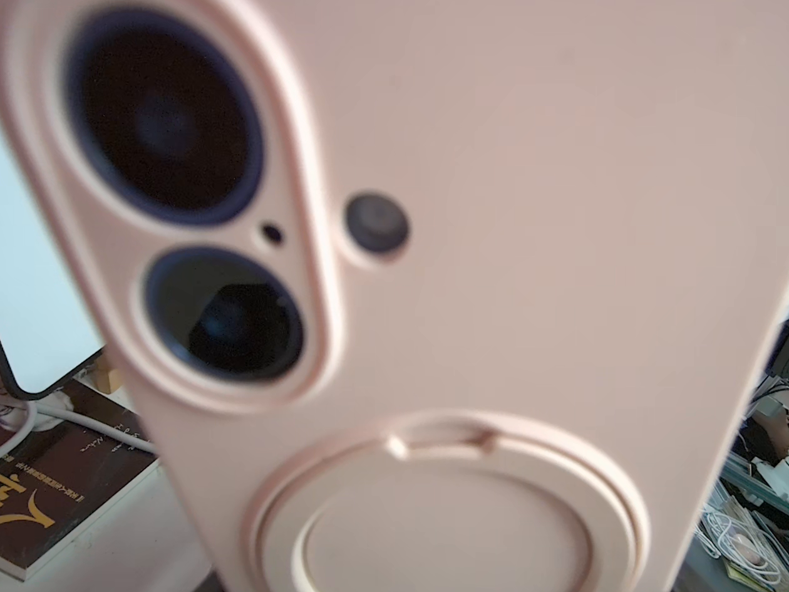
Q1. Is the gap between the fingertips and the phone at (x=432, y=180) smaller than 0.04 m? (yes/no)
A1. no

